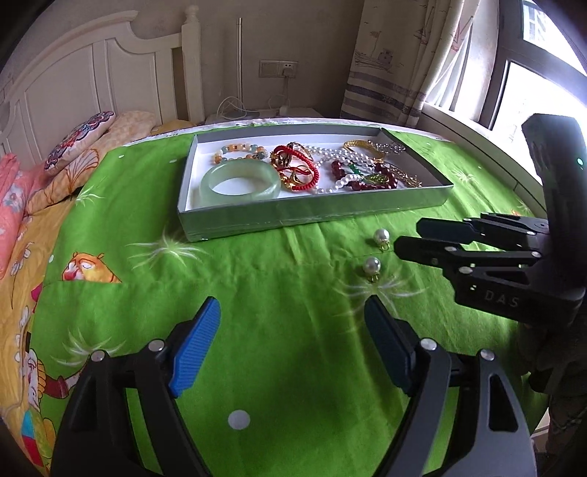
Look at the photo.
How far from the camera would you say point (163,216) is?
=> 189 millimeters.
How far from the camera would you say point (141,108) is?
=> 718 millimeters.
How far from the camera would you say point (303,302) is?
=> 145 millimeters.
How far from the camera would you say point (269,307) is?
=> 141 millimeters.
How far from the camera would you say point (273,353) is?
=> 121 millimeters.
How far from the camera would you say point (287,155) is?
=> 236 millimeters.
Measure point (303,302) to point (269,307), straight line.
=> 23 millimeters.
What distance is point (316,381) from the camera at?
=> 110 millimeters.
